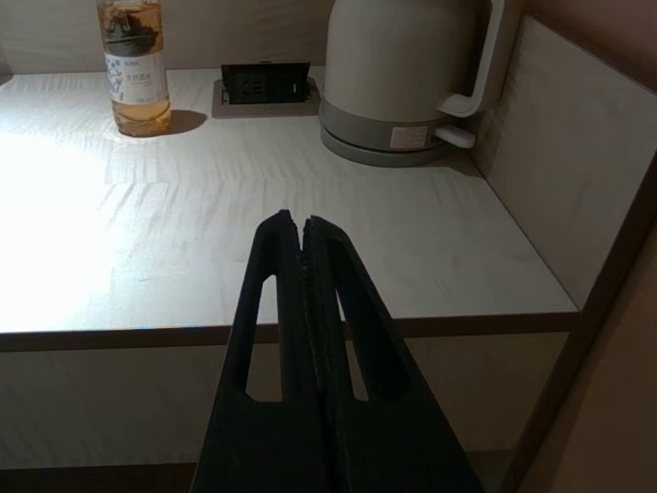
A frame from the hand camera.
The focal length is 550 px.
camera-to-spot at pixel (478, 169) distance:
57 centimeters.
distance from camera to the spot at pixel (136, 371):
39 centimeters.
distant one of the spot at pixel (87, 189), the spot at pixel (0, 88):
The spot at pixel (0, 88).
range the spot at pixel (136, 371) to the spot at pixel (87, 189):
21 centimeters.
the spot at pixel (17, 235) camera range:
44 centimeters.
nearer item, the spot at pixel (553, 104) vs the spot at pixel (297, 104):
The spot at pixel (553, 104).
